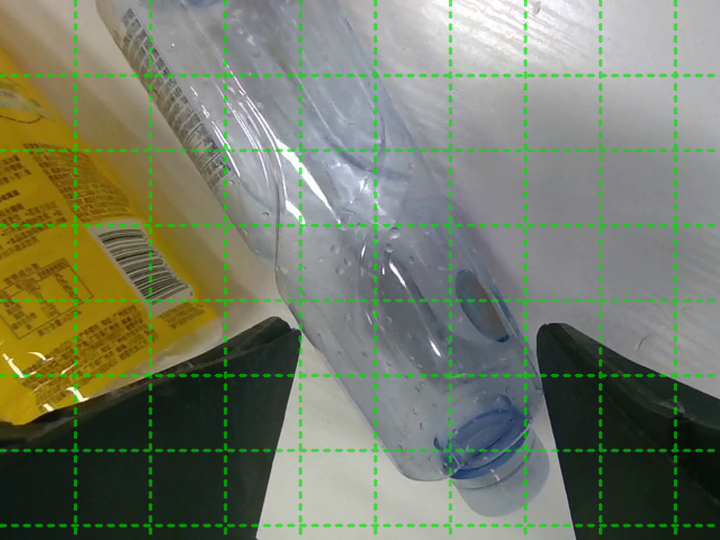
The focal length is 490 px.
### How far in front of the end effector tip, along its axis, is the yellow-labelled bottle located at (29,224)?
12 millimeters

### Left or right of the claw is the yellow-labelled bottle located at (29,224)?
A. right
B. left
B.

